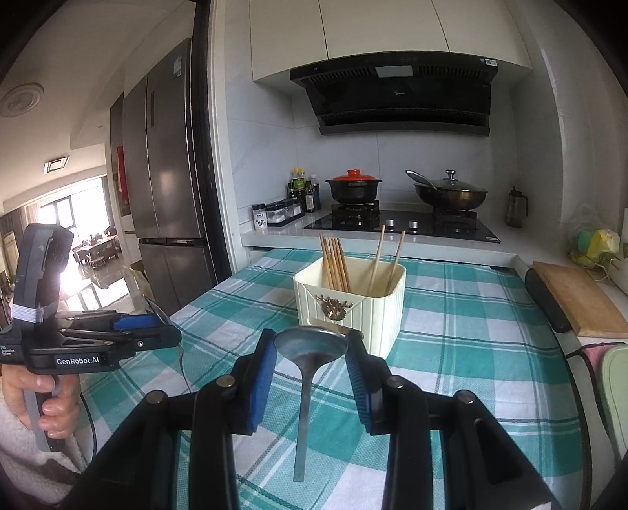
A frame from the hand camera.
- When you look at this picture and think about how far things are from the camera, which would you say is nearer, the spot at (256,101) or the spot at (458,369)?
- the spot at (458,369)
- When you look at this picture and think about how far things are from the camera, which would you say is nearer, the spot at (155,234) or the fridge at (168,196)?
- the fridge at (168,196)
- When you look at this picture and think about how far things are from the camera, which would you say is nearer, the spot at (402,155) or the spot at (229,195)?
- the spot at (229,195)
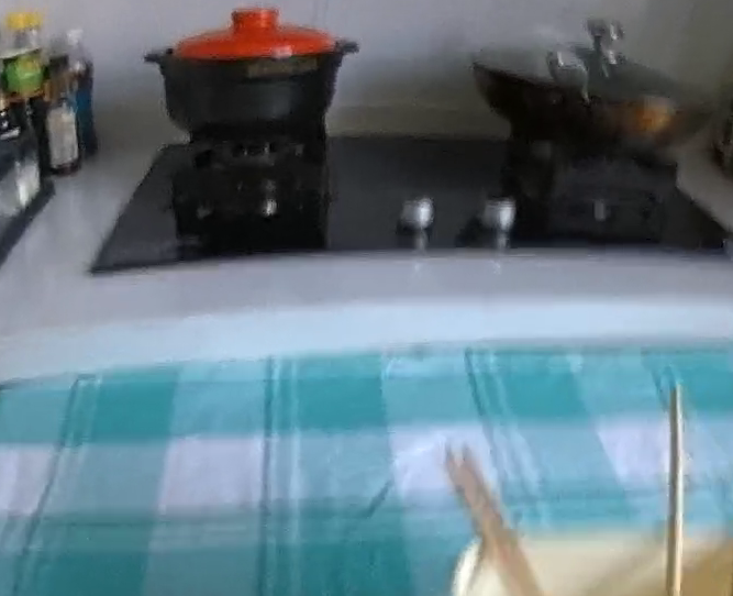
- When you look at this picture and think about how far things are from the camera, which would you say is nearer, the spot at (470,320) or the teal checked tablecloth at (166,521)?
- the teal checked tablecloth at (166,521)
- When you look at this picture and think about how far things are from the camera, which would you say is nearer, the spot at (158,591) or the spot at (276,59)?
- the spot at (158,591)
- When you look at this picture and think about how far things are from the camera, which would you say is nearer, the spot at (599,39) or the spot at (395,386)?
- the spot at (395,386)
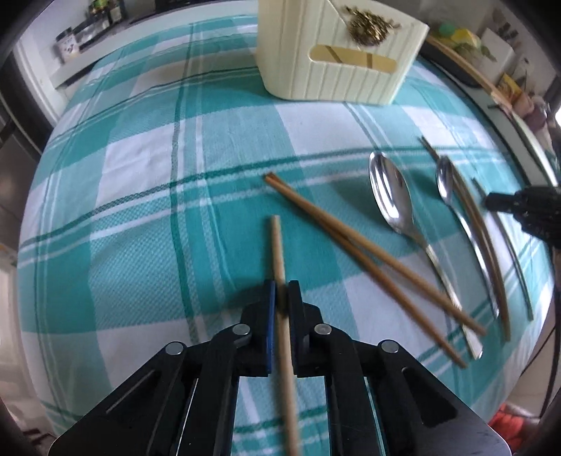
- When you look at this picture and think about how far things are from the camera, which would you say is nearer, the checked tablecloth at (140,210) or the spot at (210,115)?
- the checked tablecloth at (140,210)
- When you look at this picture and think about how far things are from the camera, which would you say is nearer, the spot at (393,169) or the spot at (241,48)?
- the spot at (393,169)
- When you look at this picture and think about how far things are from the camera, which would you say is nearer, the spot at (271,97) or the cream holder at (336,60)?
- the cream holder at (336,60)
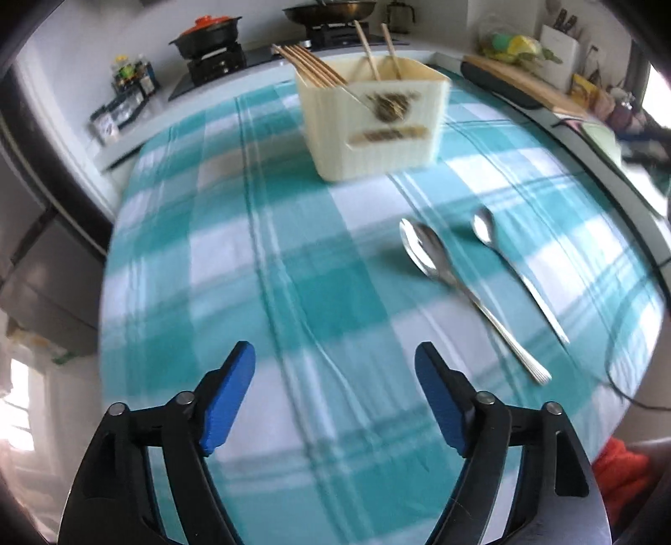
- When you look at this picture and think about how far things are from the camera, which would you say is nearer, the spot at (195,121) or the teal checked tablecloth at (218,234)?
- the teal checked tablecloth at (218,234)
